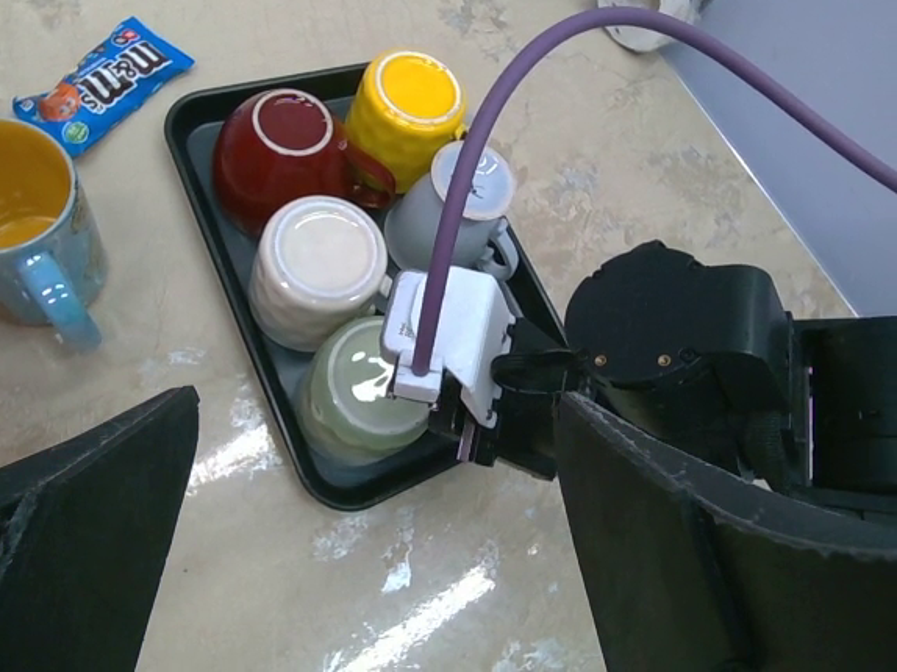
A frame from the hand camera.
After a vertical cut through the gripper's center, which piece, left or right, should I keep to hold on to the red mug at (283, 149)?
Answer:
Left.
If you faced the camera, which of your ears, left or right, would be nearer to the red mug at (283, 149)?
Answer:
Right.
